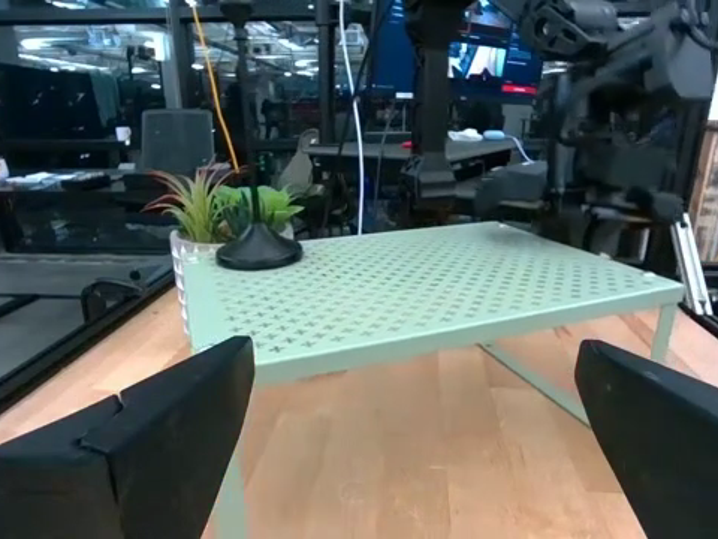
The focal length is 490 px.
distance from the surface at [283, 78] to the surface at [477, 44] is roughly two hundred forty-five centimetres
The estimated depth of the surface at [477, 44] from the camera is one hundred twenty-six centimetres.
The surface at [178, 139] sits three hundred five centimetres from the camera.
